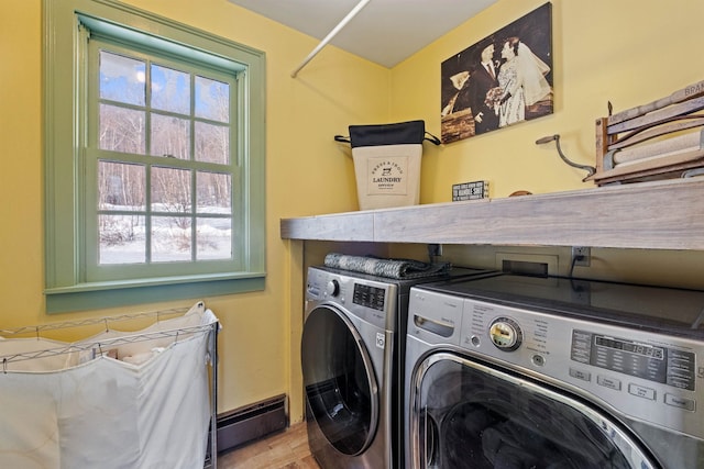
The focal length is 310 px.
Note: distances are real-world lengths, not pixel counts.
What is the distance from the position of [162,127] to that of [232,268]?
2.48 feet

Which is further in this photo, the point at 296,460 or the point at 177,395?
the point at 296,460

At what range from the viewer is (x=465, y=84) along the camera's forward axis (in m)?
1.65

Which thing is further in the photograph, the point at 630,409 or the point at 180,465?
the point at 180,465

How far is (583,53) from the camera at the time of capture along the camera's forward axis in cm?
124

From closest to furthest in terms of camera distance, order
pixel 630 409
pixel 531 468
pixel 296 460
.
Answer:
1. pixel 630 409
2. pixel 531 468
3. pixel 296 460

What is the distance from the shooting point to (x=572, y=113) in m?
1.28

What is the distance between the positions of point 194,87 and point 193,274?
0.94m

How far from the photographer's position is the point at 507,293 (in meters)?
0.89

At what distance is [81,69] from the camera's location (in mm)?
1253

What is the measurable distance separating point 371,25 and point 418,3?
28 centimetres

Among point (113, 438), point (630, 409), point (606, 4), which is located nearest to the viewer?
point (630, 409)

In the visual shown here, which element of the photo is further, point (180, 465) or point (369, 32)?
point (369, 32)

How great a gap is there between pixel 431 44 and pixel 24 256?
7.29 ft

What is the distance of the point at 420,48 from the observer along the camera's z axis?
1.92 meters

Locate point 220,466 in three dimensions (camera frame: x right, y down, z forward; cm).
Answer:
(-61, 107, 142)

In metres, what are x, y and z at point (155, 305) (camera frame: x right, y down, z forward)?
(-0.88, 0.32, 1.38)

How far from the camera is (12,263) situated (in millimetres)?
1119

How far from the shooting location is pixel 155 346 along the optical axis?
4.22 ft

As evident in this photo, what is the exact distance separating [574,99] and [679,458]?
1.27 m

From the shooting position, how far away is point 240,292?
1576mm

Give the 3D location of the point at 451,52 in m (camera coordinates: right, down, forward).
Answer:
(0.57, -1.04, 1.74)

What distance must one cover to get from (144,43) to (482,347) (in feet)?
5.93
